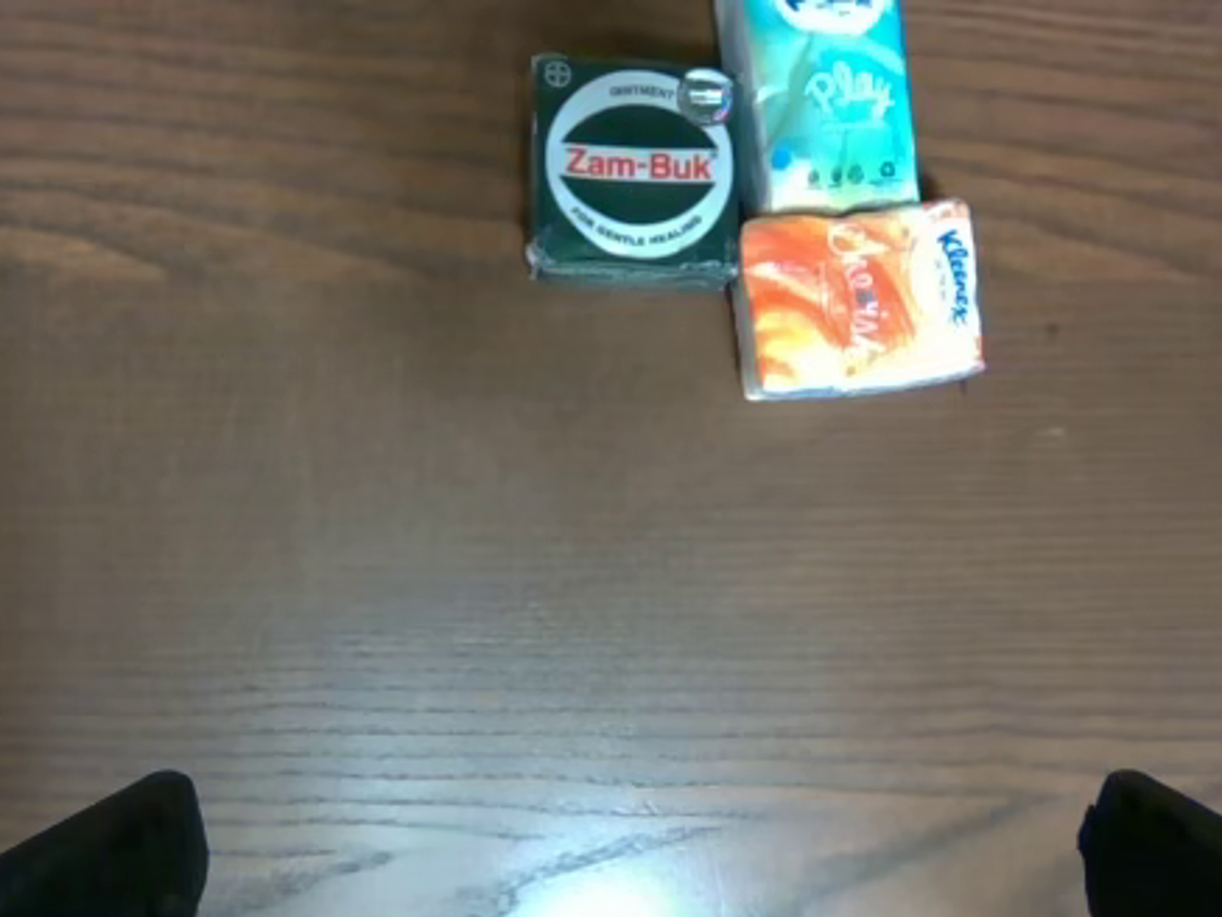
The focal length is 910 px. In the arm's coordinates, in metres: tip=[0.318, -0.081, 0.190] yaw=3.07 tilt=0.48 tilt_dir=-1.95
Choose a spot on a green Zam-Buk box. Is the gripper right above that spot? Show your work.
Green Zam-Buk box: at (636, 180)
Where the gripper would land: (540, 608)
Offset right in the picture ≈ 0.026 m
Offset up in the picture ≈ 0.130 m
Picture right, in the arm's axes = (cos(yaw), sin(yaw)) = (cos(3.07), sin(3.07)) = (-0.997, 0.072)
Picture up, in the arm's axes = (-sin(yaw), cos(yaw)) = (-0.072, -0.997)
Move = offset right × picture right + offset up × picture up = 0.026 × (-0.997, 0.072) + 0.130 × (-0.072, -0.997) = (-0.035, -0.128) m
Target = tip + move = (0.318, -0.081) + (-0.035, -0.128) = (0.283, -0.209) m
Distance to move = √((-0.035)² + (-0.128)²) = 0.133 m
Lined up (within 0.02 m)? 0.133 ≥ 0.02, so no
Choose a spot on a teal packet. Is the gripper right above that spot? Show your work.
Teal packet: at (815, 51)
Where the gripper would land: (540, 608)
Offset right in the picture ≈ 0.077 m
Offset up in the picture ≈ 0.168 m
Picture right, in the arm's axes = (cos(yaw), sin(yaw)) = (cos(3.07), sin(3.07)) = (-0.997, 0.072)
Picture up, in the arm's axes = (-sin(yaw), cos(yaw)) = (-0.072, -0.997)
Move = offset right × picture right + offset up × picture up = 0.077 × (-0.997, 0.072) + 0.168 × (-0.072, -0.997) = (-0.089, -0.162) m
Target = tip + move = (0.318, -0.081) + (-0.089, -0.162) = (0.229, -0.243) m
Distance to move = √((-0.089)² + (-0.162)²) = 0.185 m
Lined up (within 0.02 m)? 0.185 ≥ 0.02, so no
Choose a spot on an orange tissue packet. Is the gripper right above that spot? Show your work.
Orange tissue packet: at (859, 283)
Where the gripper would land: (540, 608)
Offset right in the picture ≈ 0.093 m
Offset up in the picture ≈ 0.101 m
Picture right, in the arm's axes = (cos(yaw), sin(yaw)) = (cos(3.07), sin(3.07)) = (-0.997, 0.072)
Picture up, in the arm's axes = (-sin(yaw), cos(yaw)) = (-0.072, -0.997)
Move = offset right × picture right + offset up × picture up = 0.093 × (-0.997, 0.072) + 0.101 × (-0.072, -0.997) = (-0.100, -0.094) m
Target = tip + move = (0.318, -0.081) + (-0.100, -0.094) = (0.218, -0.175) m
Distance to move = √((-0.100)² + (-0.094)²) = 0.137 m
Lined up (within 0.02 m)? 0.137 ≥ 0.02, so no
